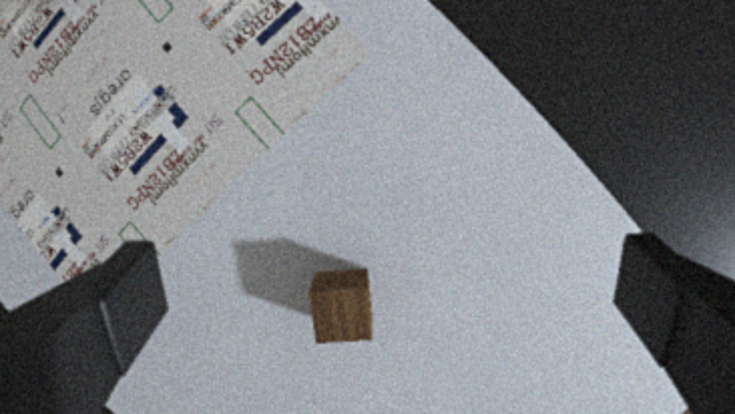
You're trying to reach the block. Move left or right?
left

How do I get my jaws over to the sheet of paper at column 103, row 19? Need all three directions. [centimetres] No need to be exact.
left by 15 cm / up by 6 cm / forward by 14 cm

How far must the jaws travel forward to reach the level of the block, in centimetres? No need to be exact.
10 cm

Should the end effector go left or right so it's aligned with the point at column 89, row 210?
left

